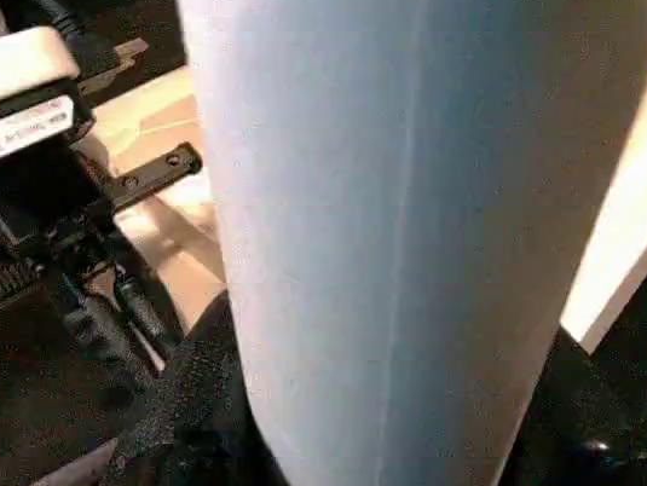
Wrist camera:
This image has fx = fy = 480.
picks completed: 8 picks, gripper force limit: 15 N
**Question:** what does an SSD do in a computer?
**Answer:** It stores files and programs on flash memory, even when the power is off.

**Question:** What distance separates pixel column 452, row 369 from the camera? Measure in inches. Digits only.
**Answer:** 2.1

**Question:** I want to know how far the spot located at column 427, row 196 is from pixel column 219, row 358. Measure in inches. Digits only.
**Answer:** 1.9

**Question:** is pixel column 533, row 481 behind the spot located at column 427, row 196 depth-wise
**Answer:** Yes.

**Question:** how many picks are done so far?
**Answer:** 8 picks

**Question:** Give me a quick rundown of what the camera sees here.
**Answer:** A big smooth shape that narrows toward the bottom fills the middle of the view, with a faint line running down it. On the left is some dark equipment with a label, a perforated bar and cables. Parts of the background are brightly lit and others are very dark.

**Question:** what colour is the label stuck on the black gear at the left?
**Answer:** The label is white.

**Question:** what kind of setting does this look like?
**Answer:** A cluttered, unevenly lit equipment area

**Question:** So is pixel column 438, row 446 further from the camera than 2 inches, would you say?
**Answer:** Yes.

